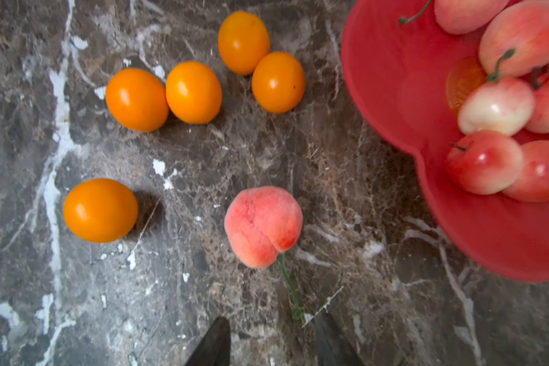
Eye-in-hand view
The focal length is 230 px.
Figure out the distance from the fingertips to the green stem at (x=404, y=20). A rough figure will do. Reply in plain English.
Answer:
The gap between the jaw tips and the green stem at (x=404, y=20) is about 0.20 metres.
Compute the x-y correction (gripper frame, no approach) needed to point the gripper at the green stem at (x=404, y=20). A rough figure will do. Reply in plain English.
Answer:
To center the green stem at (x=404, y=20) on the tool axis, the gripper moves 0.09 metres right and 0.12 metres up.
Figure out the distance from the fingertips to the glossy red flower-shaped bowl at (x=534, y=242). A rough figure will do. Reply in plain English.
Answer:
The gap between the jaw tips and the glossy red flower-shaped bowl at (x=534, y=242) is about 0.14 metres.
